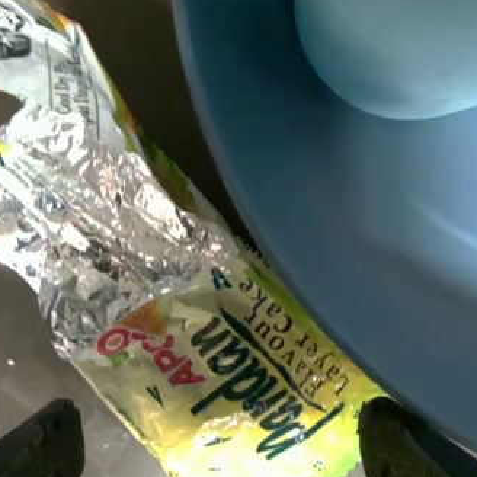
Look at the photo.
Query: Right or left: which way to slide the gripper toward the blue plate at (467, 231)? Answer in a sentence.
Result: To grasp the blue plate at (467, 231), the jaws have to slide right.
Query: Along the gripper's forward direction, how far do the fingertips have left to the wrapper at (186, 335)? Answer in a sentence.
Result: Only counting the approach direction, the wrapper at (186, 335) is forward of the fingertip plane by 1 inch.
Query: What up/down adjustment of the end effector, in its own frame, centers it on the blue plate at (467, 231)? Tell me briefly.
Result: Move 24 millimetres up.
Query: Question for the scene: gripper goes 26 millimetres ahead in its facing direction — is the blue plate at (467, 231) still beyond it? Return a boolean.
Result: True
